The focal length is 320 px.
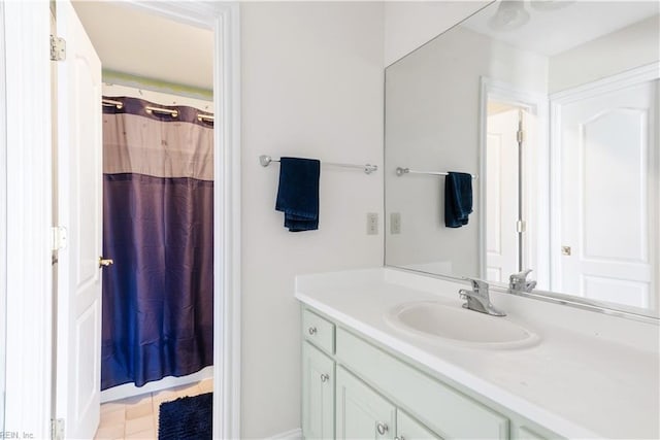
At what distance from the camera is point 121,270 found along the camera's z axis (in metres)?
2.09

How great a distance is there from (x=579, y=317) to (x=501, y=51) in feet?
3.41

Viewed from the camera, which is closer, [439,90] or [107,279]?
[439,90]

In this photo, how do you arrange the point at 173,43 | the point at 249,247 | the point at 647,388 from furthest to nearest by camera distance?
the point at 173,43, the point at 249,247, the point at 647,388

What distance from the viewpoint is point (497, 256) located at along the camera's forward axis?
1337 millimetres

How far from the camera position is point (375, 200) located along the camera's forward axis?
5.84ft

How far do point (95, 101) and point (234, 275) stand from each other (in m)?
1.18

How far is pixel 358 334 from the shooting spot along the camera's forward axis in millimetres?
1157

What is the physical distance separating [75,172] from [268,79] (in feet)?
3.00

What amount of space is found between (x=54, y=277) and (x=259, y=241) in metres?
0.81

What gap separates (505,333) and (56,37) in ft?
6.56

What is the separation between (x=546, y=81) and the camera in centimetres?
114

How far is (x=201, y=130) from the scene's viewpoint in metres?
2.34

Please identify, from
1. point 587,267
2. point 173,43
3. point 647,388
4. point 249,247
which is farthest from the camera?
point 173,43

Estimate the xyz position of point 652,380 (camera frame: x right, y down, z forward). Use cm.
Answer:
(73, 37, 72)

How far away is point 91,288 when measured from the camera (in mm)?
1546

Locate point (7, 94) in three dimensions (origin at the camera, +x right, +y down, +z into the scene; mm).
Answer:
(-1143, -446, 1130)

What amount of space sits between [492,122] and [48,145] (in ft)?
5.76

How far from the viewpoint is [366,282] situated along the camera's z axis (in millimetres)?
1722

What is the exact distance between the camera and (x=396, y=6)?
67.9 inches

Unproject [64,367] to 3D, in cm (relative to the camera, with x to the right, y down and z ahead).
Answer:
(-105, 58, 126)

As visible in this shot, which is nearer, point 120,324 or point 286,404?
point 286,404

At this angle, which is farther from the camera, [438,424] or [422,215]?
[422,215]
